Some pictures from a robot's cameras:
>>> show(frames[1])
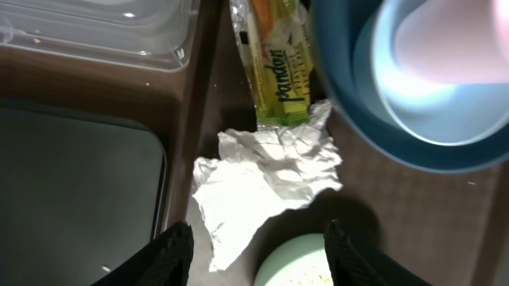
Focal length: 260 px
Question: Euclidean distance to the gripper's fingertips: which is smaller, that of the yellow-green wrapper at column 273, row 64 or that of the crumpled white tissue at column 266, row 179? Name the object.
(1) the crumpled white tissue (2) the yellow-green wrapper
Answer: 1

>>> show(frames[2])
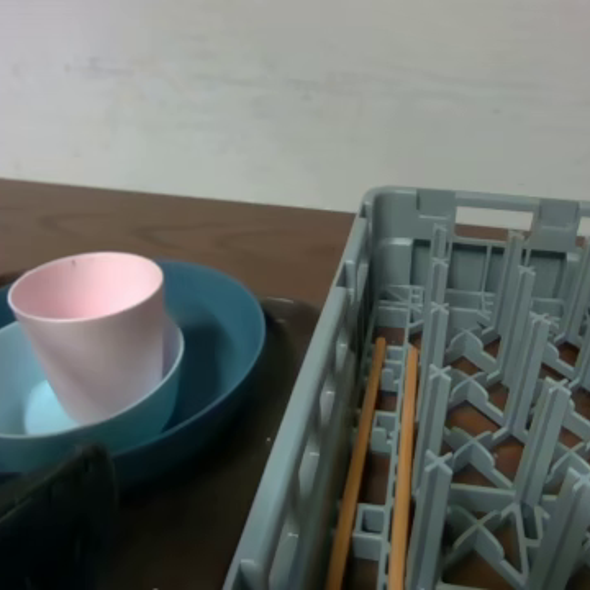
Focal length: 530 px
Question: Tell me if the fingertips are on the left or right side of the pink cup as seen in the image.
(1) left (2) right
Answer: 2

